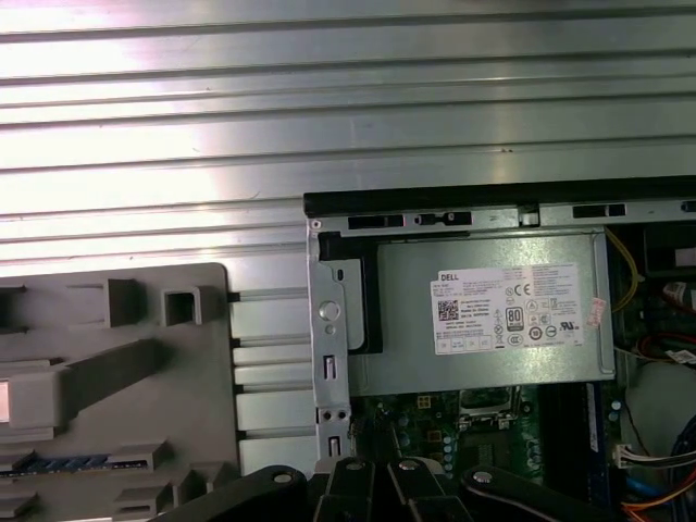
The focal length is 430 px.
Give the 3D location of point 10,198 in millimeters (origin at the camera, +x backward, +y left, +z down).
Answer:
(-375, 298, -60)

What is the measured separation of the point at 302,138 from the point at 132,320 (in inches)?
8.43

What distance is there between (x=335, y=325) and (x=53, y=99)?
35.6 centimetres

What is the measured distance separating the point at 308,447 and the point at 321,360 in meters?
0.201

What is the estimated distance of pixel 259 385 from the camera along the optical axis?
0.373 metres

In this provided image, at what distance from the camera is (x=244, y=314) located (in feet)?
1.230

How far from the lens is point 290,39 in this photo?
0.385 m

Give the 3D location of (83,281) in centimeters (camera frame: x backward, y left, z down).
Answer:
(-36.8, 22.9, 1.3)

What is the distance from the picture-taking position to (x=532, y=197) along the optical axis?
0.210 m

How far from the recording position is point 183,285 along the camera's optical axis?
1.215 feet

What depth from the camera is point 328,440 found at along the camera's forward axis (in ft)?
0.662

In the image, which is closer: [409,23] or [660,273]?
[660,273]

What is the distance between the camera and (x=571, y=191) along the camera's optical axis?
8.30 inches

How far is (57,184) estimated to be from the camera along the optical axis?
1.234 ft

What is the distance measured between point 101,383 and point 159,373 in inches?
3.55

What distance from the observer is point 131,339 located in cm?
36.7

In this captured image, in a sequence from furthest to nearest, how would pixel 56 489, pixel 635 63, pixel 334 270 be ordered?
pixel 635 63 → pixel 56 489 → pixel 334 270

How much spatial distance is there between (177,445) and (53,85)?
13.21 inches

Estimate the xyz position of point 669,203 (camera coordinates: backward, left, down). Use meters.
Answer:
(-0.214, -0.162, -0.031)

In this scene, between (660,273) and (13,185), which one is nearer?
(660,273)

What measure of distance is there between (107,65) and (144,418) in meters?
0.312

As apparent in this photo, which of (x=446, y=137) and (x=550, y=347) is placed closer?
(x=550, y=347)

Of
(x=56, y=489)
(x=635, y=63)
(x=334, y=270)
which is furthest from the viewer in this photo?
(x=635, y=63)
